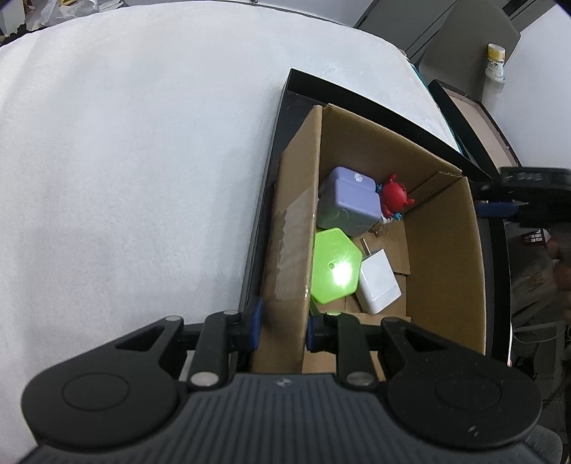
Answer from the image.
[request] Is pixel x=137, y=37 less than 0.1 metres from the camera?
[reply] Nope
[request] Depth reading at pixel x=311, y=31 in m?
[reply] 0.368 metres
[request] How far from the camera would you say pixel x=313, y=367 is in m?
[reply] 0.182 metres
[request] How far does the camera sit from pixel x=154, y=244 in m?
[reply] 0.193 metres
